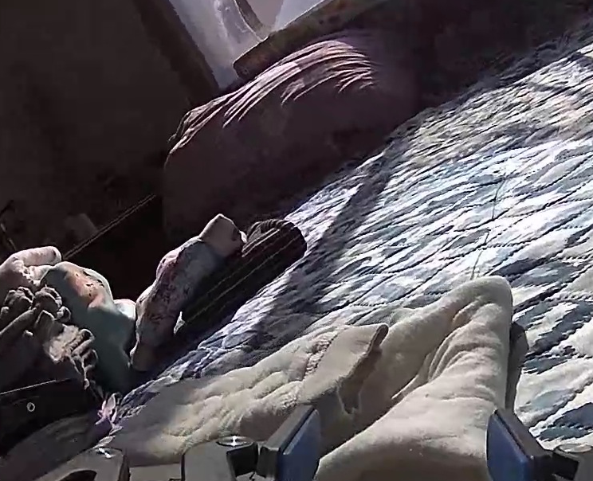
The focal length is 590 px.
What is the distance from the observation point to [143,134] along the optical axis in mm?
2334

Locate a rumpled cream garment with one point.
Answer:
[432, 378]

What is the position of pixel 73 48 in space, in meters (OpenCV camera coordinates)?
(-0.962, -0.806, 2.312)

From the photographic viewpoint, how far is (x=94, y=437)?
55.9 centimetres

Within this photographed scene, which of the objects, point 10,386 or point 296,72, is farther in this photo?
point 296,72

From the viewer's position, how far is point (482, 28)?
65.07 inches

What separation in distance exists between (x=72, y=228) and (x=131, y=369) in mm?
1517

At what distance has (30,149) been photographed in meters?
2.365

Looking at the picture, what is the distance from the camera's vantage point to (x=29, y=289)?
2.182 ft

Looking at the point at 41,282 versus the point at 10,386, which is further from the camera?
the point at 41,282

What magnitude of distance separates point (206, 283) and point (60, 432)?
0.249 metres

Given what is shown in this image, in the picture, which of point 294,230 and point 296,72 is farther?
point 296,72

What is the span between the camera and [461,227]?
18.57 inches

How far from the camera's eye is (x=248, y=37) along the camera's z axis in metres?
1.992

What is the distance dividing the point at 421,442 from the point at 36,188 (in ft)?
7.851

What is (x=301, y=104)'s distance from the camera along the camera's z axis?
1384 millimetres

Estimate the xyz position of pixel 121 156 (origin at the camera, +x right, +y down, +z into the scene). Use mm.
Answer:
(-741, -354, 2420)

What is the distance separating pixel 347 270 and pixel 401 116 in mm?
889
